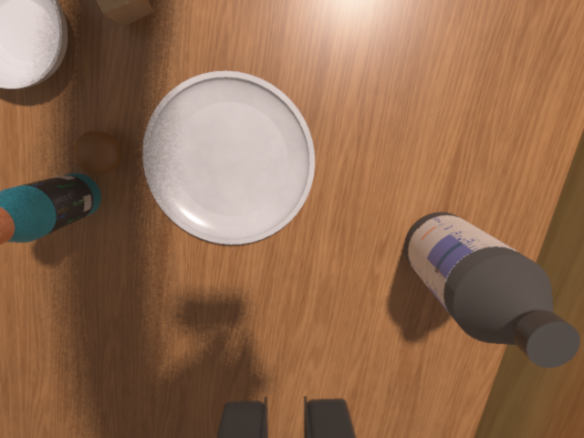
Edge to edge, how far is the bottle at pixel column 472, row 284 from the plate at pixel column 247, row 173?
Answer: 11 cm
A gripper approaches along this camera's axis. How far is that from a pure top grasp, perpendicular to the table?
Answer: 15°
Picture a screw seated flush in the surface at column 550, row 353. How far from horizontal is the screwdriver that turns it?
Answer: 90°
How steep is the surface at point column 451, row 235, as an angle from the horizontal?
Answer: 90°
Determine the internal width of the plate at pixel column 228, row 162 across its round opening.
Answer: 15 cm
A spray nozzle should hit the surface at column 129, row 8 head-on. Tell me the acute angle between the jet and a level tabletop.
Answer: 0°
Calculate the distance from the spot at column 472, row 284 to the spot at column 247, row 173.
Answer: 22 cm
